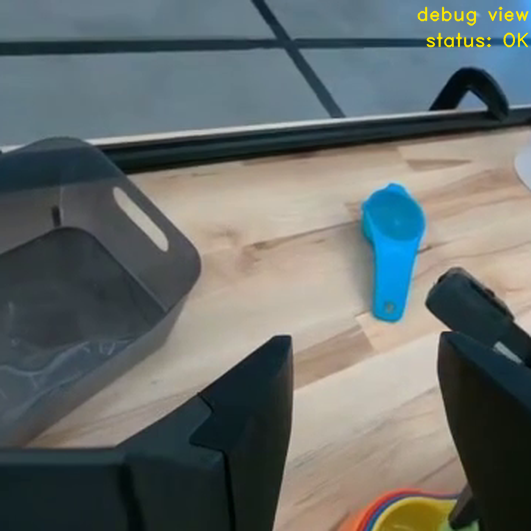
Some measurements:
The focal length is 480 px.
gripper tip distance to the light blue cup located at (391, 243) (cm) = 34.2
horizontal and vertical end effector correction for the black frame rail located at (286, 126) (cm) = 4.8 to the left, then 2.6 up
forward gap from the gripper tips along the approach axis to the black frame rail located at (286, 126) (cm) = 43.7
